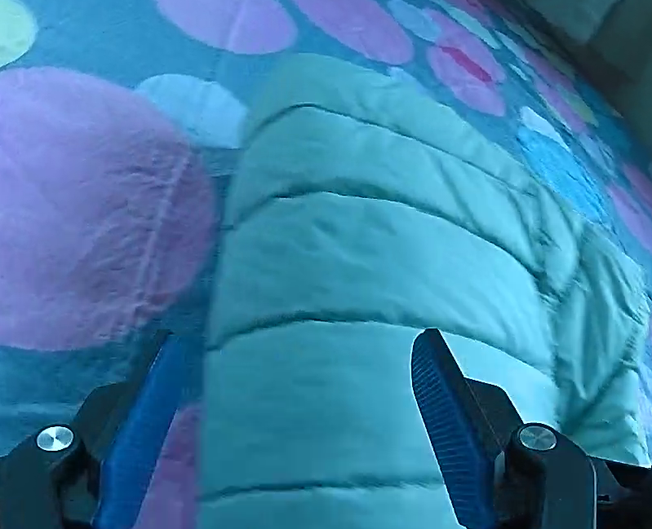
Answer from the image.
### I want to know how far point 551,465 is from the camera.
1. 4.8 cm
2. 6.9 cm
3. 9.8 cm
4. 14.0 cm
2

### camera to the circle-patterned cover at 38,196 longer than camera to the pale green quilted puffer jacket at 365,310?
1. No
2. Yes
2

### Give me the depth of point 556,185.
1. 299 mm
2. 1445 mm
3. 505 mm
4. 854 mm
3

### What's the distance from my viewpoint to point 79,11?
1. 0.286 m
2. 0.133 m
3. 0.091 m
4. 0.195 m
1

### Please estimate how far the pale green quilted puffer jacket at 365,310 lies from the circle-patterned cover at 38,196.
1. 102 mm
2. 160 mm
2

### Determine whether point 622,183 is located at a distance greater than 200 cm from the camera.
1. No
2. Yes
1

